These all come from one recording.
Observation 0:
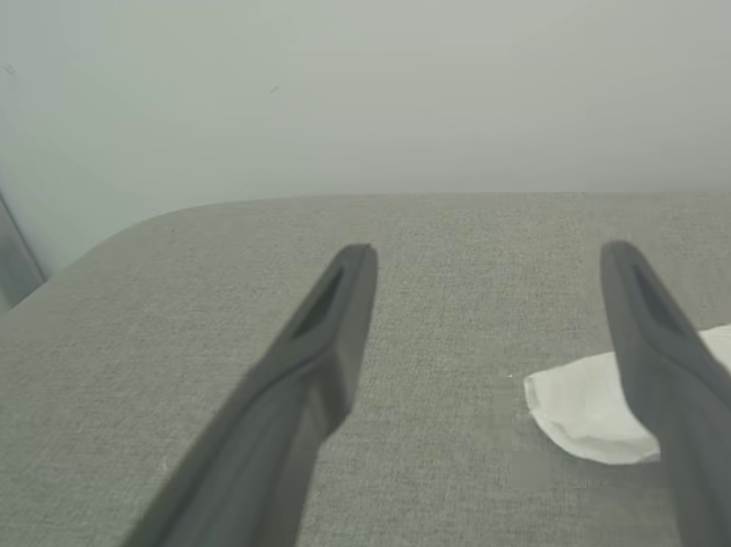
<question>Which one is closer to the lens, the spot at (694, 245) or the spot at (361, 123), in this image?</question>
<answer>the spot at (694, 245)</answer>
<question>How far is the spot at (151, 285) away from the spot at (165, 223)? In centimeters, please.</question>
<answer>11.8cm</answer>
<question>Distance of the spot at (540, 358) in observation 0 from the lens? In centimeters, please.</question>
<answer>26.1cm</answer>
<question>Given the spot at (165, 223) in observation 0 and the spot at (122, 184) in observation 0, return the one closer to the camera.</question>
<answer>the spot at (165, 223) in observation 0</answer>
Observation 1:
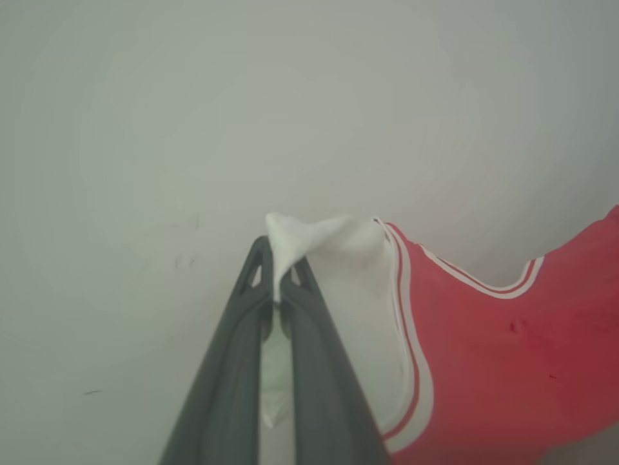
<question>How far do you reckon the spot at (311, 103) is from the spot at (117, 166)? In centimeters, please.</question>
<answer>15.4cm</answer>
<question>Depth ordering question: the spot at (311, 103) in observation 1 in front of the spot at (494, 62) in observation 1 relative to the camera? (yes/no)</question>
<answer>yes</answer>
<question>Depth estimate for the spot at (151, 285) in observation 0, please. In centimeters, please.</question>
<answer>40.4cm</answer>
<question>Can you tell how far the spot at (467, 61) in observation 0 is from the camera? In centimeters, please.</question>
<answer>52.7cm</answer>
